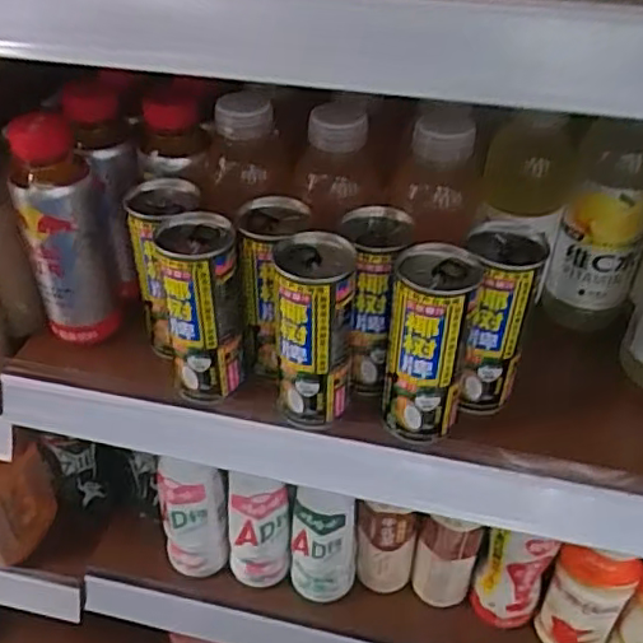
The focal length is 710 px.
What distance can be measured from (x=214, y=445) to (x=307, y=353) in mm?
114

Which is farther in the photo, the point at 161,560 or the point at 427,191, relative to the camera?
the point at 161,560

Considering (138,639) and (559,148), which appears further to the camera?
(138,639)

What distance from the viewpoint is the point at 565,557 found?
0.620m

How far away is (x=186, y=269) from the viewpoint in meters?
0.449

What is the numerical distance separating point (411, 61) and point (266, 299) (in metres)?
0.232

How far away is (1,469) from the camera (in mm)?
721

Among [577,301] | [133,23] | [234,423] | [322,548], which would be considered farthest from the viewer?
[322,548]

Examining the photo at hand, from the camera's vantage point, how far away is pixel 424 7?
29.0 centimetres

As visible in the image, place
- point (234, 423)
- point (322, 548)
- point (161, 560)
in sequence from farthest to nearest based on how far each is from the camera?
point (161, 560) → point (322, 548) → point (234, 423)

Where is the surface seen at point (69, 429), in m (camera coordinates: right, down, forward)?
(-0.194, 0.083, 0.544)

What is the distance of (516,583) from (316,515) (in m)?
0.197

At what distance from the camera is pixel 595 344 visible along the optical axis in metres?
0.584

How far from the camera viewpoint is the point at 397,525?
659 millimetres

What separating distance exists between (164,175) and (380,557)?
41.2 centimetres

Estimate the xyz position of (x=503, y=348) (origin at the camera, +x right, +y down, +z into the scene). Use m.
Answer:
(0.122, 0.018, 0.481)

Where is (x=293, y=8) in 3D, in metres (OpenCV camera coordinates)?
(-0.012, -0.132, 0.301)

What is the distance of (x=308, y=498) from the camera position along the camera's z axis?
63.6 centimetres

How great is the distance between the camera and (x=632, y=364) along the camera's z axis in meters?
0.537

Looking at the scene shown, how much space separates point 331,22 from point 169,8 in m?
0.077

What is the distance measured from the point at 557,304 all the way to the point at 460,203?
0.151 meters

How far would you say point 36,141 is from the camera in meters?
0.476
